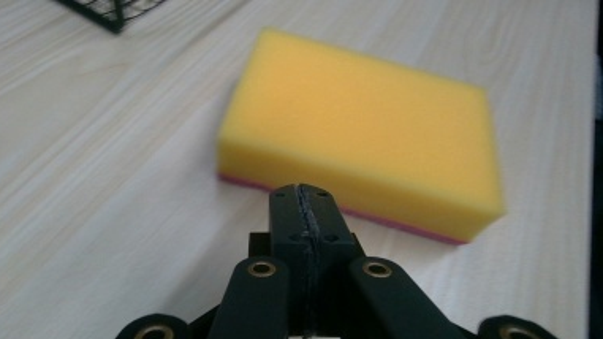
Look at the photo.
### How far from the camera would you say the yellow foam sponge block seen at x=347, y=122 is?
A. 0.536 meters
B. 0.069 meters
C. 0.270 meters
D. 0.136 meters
D

